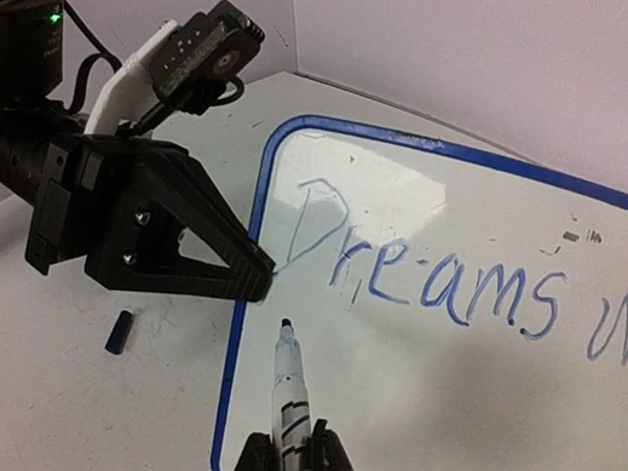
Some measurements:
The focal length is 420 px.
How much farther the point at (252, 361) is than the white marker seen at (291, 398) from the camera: 0.089m.
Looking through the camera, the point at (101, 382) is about 0.293m away.
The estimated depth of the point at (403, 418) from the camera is 0.169m.
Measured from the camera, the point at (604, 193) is 0.131m away.
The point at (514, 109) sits 0.542m from the camera.
